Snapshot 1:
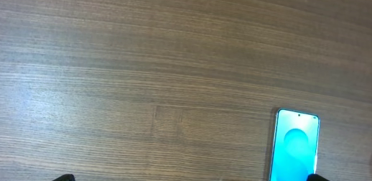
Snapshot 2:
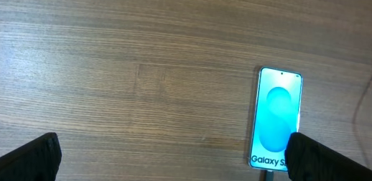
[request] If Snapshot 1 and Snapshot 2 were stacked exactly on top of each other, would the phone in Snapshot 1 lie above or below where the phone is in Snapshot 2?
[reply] below
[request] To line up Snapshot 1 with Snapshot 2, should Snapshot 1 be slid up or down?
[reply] up
